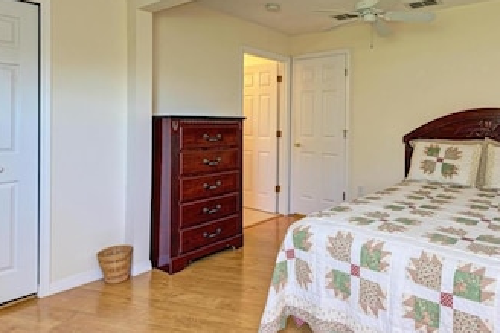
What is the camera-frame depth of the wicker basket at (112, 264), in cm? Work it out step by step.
Edges: (114, 245), (114, 284)
Real span across the line of sight ~ 29.9 cm
Apparent span = 284 - 245 = 39 px
Focal length ~ 380 px
Depth = focal length * real span / apparent span = 380 * 29.9 / 39 = 291.3 cm
